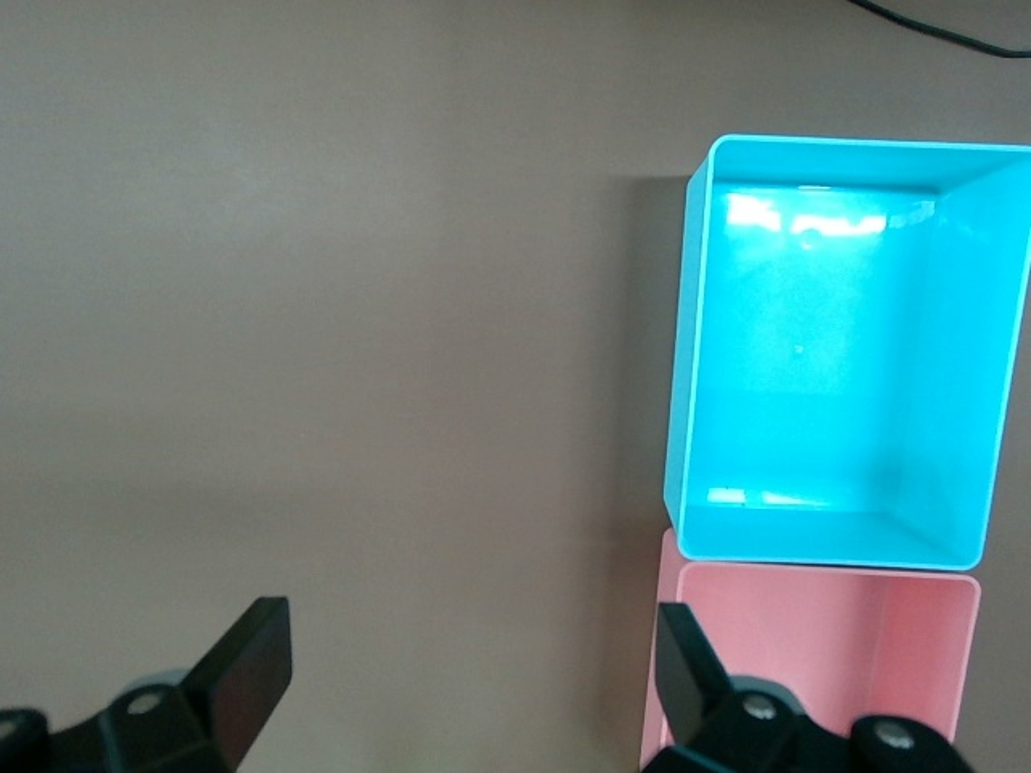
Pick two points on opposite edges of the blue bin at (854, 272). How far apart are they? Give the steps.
True size ≈ 31.6 cm
Edges: (832, 562), (863, 140)
Size in the image = √((863 − 832)² + (562 − 140)²) = 423 px
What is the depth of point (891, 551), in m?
0.502
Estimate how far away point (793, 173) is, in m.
0.510
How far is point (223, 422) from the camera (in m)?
0.583
